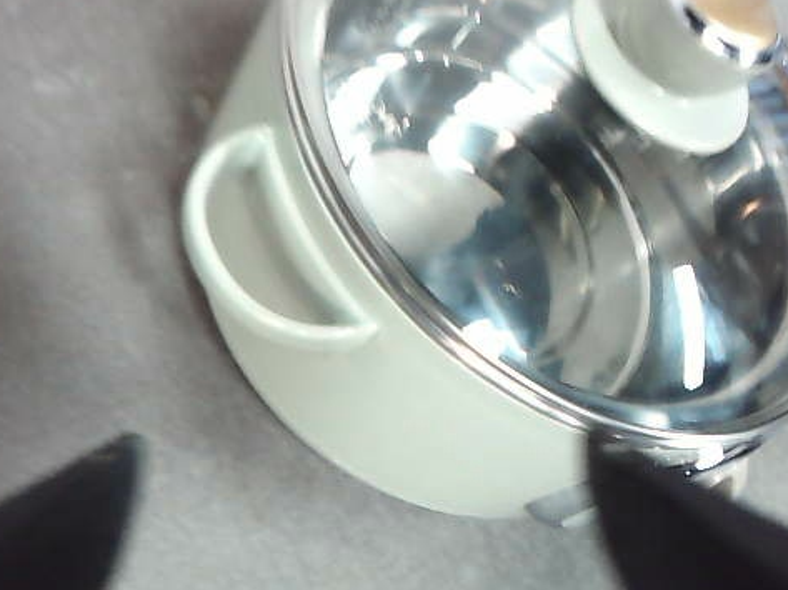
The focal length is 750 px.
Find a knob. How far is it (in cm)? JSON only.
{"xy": [675, 35], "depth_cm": 21.2}
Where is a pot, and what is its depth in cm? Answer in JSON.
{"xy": [367, 402], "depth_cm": 24.4}
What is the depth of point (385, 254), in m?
0.208
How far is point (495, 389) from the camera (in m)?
0.208
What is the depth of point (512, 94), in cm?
36.9
